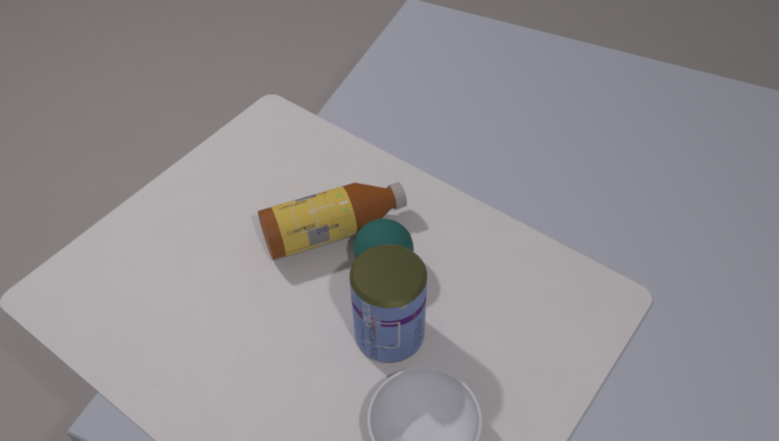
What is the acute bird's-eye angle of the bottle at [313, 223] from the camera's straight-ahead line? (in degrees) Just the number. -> 69
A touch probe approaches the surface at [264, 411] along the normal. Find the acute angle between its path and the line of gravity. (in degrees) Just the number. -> 0
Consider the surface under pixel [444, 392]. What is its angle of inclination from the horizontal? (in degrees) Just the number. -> 48
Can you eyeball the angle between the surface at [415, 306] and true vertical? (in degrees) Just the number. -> 0
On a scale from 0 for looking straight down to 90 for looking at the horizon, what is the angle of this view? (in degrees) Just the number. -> 40
